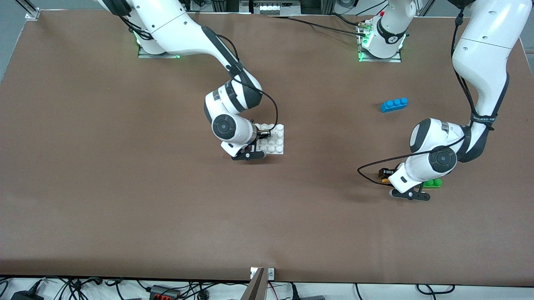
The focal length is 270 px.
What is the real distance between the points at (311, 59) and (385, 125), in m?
0.446
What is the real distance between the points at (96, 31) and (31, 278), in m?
1.085
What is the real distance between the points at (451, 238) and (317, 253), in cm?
50.0
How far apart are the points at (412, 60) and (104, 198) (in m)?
1.446
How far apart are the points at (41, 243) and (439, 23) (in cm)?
195.5
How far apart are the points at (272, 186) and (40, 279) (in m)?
0.890
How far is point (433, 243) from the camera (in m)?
0.997
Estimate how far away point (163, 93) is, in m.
1.205
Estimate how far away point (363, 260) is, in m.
0.981
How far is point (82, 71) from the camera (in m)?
1.239
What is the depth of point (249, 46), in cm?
127.2
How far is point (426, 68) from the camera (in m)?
1.242
